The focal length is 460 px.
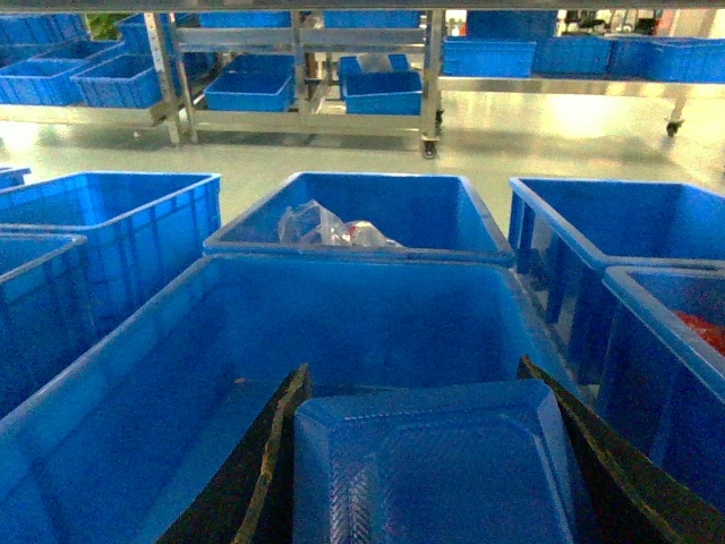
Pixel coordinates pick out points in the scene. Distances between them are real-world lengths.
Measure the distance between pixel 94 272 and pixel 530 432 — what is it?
0.62 m

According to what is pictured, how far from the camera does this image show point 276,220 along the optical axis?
0.74 meters

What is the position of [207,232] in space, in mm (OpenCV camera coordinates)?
(-320, -99, 891)

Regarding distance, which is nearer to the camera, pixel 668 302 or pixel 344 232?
pixel 668 302

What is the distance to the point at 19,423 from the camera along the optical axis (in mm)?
245

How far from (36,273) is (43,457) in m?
0.28

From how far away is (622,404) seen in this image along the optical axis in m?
0.43

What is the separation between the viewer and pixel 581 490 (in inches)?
2.57

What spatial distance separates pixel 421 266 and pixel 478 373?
5.03 inches

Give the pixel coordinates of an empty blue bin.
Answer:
(137, 455)

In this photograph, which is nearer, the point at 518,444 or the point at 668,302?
the point at 518,444

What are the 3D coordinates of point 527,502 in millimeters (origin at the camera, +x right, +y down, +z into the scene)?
(23, 32, 67)

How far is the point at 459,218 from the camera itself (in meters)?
0.85

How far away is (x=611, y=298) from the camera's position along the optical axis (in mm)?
473

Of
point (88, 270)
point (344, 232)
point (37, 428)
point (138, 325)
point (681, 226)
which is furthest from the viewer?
point (681, 226)

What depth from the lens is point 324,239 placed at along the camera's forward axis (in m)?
0.69

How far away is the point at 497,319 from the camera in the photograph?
429mm

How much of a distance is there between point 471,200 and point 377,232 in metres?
0.18
